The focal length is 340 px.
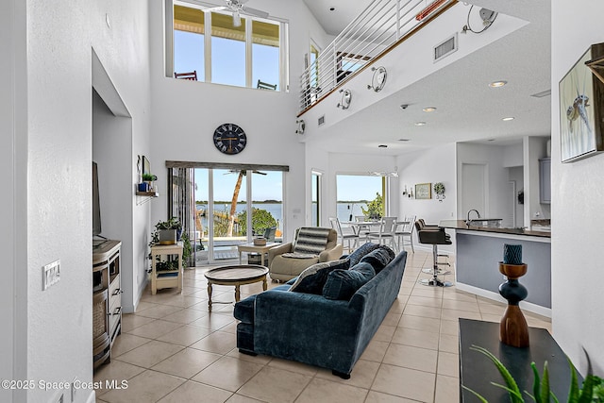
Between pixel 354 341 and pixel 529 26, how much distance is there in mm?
2702

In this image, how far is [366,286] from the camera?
2.62 meters

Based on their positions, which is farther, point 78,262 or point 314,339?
point 314,339

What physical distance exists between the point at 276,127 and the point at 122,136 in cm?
386

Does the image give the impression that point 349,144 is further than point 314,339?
Yes

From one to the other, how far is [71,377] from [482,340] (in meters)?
2.15

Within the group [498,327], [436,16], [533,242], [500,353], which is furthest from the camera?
[533,242]

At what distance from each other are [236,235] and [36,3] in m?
5.98

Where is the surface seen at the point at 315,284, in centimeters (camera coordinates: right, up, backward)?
(11, -69, -285)

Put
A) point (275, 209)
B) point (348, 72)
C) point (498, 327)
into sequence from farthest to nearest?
point (275, 209), point (348, 72), point (498, 327)

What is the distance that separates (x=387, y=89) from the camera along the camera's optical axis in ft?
14.0

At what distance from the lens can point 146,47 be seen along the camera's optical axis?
19.0ft

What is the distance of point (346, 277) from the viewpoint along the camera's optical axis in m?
2.66

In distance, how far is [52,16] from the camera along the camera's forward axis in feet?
5.41

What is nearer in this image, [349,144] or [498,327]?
[498,327]

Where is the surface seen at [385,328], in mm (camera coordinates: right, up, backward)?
(863, -1316, -3518)

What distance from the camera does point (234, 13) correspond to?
4.95 metres

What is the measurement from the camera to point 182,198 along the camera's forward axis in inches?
266

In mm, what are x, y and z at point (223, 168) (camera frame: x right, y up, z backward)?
(-1619, 678, -6996)

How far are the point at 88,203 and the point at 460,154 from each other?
7.60 m

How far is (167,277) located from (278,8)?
234 inches

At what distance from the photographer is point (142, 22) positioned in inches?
209

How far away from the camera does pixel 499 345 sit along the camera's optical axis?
1.49 meters
